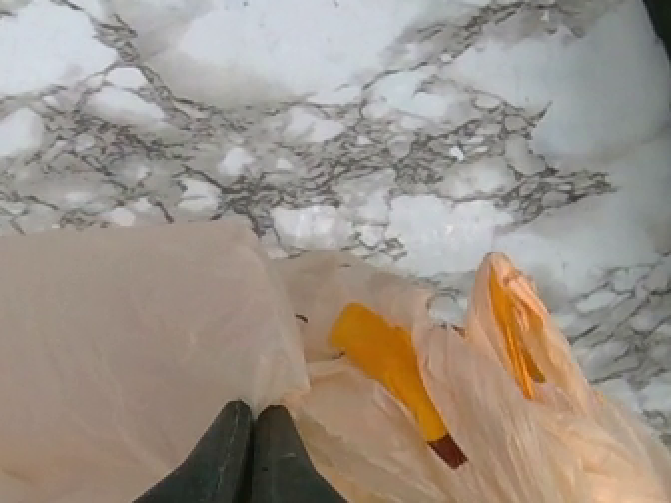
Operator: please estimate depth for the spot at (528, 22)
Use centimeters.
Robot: 41.5 cm
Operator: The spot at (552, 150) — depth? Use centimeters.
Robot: 41.6 cm
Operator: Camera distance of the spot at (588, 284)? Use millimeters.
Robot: 419 mm
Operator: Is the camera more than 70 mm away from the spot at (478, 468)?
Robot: yes
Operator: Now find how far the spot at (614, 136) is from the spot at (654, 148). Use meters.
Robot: 0.025 m
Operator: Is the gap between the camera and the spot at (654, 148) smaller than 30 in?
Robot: yes
